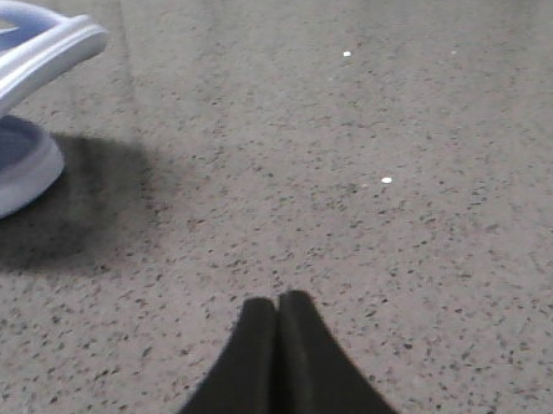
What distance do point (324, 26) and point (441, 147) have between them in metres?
0.194

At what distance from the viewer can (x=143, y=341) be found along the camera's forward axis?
224 mm

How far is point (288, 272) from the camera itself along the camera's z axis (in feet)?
0.818

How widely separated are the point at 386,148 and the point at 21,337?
196 millimetres

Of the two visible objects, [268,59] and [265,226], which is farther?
[268,59]

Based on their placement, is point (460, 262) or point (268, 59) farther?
point (268, 59)

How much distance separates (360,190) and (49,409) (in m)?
0.162

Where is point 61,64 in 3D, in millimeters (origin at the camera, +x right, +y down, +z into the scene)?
(-75, -50, 212)

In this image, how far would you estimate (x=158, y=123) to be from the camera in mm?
357

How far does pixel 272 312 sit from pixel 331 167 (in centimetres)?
21.1

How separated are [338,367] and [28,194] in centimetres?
23.5

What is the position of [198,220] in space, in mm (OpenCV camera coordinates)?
(-36, 6, 280)

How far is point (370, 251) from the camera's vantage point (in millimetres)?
257

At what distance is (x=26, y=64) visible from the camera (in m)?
0.200

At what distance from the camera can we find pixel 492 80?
385 mm

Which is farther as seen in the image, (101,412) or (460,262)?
(460,262)

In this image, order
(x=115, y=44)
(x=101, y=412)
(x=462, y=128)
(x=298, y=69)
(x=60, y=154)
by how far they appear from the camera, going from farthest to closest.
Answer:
(x=115, y=44) → (x=298, y=69) → (x=462, y=128) → (x=60, y=154) → (x=101, y=412)

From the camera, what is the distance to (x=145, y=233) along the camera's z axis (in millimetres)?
275

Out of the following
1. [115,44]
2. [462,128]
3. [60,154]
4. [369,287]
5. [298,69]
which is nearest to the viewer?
[369,287]

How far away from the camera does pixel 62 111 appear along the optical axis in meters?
0.375

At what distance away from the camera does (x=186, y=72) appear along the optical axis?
1.358ft

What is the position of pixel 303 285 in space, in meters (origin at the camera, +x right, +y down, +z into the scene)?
(0.011, 0.031, 0.243)

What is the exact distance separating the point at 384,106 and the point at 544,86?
102 millimetres
